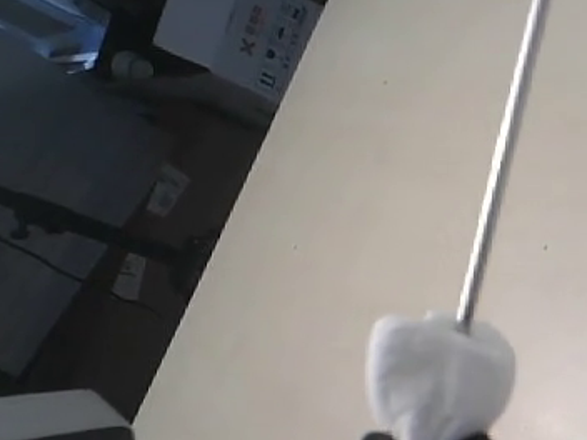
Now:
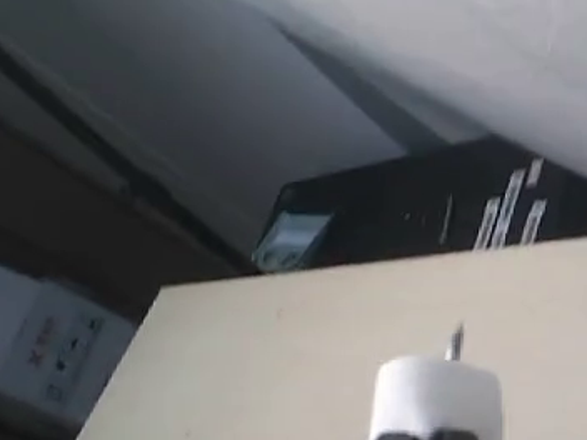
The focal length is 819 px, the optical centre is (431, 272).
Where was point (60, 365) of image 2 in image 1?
[270, 54]
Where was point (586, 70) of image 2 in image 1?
out of view
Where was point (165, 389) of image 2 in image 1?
[360, 44]
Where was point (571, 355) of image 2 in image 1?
out of view
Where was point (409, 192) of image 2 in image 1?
out of view
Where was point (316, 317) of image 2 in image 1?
out of view
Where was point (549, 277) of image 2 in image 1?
out of view
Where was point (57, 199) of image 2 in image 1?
out of view
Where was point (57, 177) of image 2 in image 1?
out of view
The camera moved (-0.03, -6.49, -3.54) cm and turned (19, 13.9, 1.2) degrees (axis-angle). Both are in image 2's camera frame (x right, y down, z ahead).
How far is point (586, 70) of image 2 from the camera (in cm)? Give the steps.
Match in image 1: out of view, so can't triangulate
Depth: about 60.4 cm
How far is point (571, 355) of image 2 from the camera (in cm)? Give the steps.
Match in image 1: out of view, so can't triangulate
Depth: about 48.1 cm
